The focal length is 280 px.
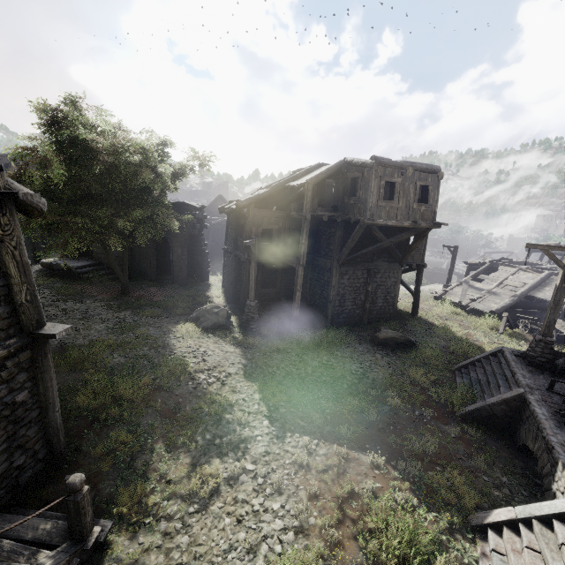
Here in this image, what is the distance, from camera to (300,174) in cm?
1719

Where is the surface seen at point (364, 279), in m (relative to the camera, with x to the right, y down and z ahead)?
(5.13, -0.19, 17.73)

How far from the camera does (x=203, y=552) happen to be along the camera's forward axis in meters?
5.70

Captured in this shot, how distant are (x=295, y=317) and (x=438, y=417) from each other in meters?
8.53

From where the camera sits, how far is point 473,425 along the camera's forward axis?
982 cm

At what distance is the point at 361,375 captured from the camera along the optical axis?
1256cm

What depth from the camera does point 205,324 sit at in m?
15.1

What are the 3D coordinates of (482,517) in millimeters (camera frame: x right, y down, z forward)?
(4606, 5420, 6508)

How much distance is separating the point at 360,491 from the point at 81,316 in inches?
591

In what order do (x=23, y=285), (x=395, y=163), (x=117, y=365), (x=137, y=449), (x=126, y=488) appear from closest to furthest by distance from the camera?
1. (x=23, y=285)
2. (x=126, y=488)
3. (x=137, y=449)
4. (x=117, y=365)
5. (x=395, y=163)

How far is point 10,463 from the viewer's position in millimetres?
6043

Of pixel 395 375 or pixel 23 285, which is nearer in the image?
pixel 23 285

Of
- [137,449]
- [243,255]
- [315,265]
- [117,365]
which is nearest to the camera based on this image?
[137,449]

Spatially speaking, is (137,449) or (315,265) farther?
(315,265)

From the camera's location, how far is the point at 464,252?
211ft

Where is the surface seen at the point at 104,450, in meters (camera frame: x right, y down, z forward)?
(-4.80, 4.53, 7.62)

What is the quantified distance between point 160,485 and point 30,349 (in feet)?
14.4

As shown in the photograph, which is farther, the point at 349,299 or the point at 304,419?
the point at 349,299

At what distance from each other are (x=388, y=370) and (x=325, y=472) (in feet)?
21.8

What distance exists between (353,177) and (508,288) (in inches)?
661

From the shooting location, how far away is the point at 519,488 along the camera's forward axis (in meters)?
7.59

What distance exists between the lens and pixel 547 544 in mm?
5430

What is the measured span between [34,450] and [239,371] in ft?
21.5
